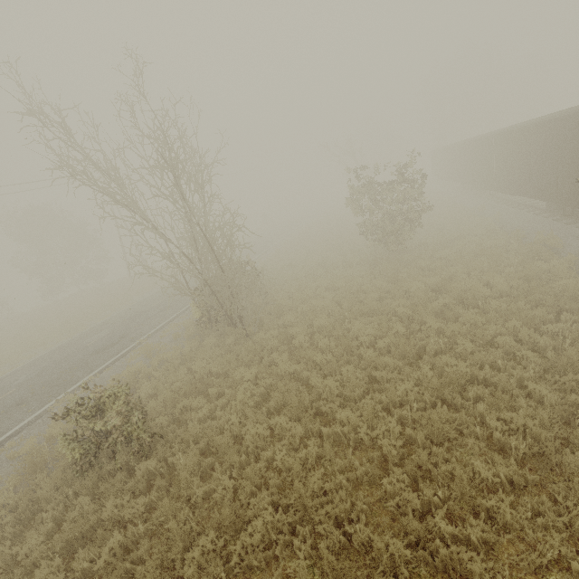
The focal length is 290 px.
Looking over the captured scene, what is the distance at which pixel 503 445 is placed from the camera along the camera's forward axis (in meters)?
5.52

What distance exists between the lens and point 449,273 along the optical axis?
12727 millimetres

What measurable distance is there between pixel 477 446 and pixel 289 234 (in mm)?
33613

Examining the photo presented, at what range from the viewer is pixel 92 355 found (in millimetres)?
14672

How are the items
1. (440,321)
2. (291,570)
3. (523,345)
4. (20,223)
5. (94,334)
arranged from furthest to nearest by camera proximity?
1. (20,223)
2. (94,334)
3. (440,321)
4. (523,345)
5. (291,570)

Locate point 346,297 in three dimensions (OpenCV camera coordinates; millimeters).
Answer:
(2687, 365, 13758)

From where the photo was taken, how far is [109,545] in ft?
16.9

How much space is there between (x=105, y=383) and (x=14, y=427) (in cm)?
290

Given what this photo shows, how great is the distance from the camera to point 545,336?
8.01 m

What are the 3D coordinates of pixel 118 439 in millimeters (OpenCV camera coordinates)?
(-4155, 3628, 7016)

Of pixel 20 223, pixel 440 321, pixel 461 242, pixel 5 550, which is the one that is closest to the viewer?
pixel 5 550

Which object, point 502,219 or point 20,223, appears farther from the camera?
point 20,223

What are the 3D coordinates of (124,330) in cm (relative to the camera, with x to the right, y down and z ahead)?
(-971, 242, 1703)

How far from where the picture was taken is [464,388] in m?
7.12

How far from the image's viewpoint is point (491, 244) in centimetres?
1446

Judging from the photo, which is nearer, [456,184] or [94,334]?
[94,334]

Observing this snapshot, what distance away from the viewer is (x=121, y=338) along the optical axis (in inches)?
626

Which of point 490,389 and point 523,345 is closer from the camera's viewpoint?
point 490,389
